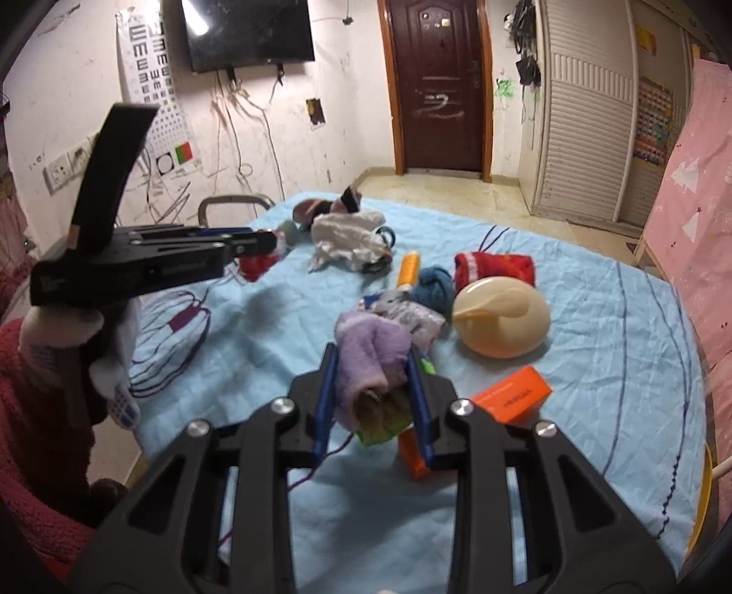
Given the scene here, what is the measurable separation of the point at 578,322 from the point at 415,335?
148 millimetres

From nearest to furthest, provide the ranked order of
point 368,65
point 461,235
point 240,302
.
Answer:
1. point 240,302
2. point 461,235
3. point 368,65

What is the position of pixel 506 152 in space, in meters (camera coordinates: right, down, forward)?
(1.209, -1.207, 2.096)

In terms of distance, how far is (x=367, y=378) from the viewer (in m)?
0.098

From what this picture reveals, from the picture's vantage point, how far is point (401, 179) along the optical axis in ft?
8.084

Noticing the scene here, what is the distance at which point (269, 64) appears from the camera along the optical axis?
1049mm

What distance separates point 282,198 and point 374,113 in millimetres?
1432

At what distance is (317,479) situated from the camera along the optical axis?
127 mm

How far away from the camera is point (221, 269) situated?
0.140m

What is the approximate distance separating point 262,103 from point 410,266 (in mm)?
1387

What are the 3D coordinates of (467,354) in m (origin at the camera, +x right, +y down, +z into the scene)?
(0.068, 0.047, 0.186)

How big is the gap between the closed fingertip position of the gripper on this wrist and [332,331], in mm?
91

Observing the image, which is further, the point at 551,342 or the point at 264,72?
the point at 264,72

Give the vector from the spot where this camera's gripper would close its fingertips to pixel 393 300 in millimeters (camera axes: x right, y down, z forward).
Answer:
(14, -28, 62)

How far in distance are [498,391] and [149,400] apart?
0.259 meters

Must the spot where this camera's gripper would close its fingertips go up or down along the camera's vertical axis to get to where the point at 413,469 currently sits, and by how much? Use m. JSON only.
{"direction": "down", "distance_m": 0.054}

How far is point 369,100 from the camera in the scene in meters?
2.144

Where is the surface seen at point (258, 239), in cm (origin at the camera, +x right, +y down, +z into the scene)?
(-8.4, -3.7, 19.8)

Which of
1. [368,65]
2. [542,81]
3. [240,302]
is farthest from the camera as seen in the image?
[368,65]

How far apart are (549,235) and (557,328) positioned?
1798mm

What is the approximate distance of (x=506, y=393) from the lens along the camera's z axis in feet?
0.446

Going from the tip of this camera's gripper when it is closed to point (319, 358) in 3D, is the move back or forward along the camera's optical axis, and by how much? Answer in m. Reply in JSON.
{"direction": "forward", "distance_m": 0.066}

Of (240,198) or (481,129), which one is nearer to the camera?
(240,198)

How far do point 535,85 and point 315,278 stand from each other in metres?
2.043

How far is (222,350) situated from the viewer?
204mm

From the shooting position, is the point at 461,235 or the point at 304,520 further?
the point at 461,235

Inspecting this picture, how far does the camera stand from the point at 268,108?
1.168 metres
